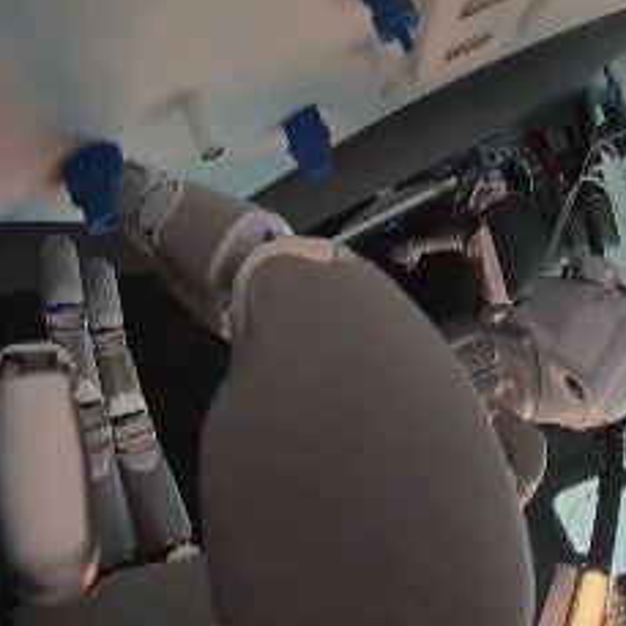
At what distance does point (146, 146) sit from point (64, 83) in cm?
5.2

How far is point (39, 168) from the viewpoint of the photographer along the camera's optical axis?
0.093 metres

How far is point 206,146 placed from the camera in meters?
0.112

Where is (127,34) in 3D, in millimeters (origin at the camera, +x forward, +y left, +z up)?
(70, 40, 54)

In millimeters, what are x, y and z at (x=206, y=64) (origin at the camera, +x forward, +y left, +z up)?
(100, 29, 61)

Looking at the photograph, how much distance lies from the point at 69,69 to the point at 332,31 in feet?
0.283

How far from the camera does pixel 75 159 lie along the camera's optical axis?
10.0 cm

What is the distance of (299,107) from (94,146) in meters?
0.096

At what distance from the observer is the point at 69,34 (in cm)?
5.9

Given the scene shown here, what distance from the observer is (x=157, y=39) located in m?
0.078

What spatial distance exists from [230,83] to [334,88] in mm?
63

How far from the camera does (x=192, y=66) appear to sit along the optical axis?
0.097 meters

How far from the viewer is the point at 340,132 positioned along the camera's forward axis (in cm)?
22.7

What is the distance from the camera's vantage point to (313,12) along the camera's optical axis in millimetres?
102

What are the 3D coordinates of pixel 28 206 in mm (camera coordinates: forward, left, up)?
(106, 102, 34)

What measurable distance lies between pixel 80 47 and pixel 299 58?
80 millimetres

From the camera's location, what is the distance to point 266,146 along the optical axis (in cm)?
18.9

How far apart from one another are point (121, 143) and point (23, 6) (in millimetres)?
68
